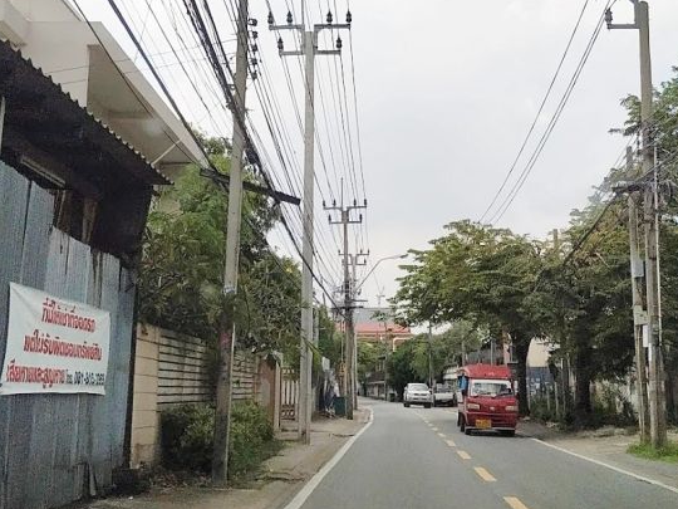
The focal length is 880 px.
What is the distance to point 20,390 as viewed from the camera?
852 cm

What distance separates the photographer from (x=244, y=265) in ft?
64.3

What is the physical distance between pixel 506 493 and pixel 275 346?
6.86 meters

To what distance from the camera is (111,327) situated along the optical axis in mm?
11019

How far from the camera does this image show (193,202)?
64.8ft

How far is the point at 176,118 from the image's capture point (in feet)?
76.3

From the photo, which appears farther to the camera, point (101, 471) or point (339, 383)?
point (339, 383)

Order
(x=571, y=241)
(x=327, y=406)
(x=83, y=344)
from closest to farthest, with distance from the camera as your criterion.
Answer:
(x=83, y=344) < (x=571, y=241) < (x=327, y=406)

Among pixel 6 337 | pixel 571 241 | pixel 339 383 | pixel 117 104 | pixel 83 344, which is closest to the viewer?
pixel 6 337

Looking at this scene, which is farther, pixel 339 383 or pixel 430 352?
pixel 430 352

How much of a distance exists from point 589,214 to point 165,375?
20886mm

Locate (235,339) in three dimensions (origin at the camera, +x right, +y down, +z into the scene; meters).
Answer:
(-1.70, 1.40, 14.65)

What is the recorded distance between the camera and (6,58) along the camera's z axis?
7.69 meters

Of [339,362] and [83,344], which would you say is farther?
[339,362]

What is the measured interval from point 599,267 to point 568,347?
294 centimetres

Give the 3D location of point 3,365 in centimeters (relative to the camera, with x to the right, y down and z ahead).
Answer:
(-306, 101, 824)

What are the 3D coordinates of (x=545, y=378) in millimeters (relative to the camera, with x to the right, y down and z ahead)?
(10016, 6020, 42474)

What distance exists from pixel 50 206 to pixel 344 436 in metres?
18.4

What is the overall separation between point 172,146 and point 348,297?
67.1 ft

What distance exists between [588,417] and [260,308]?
16.2 metres

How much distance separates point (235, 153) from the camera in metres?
13.0

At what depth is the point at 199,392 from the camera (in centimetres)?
1582

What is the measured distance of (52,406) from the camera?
934 cm
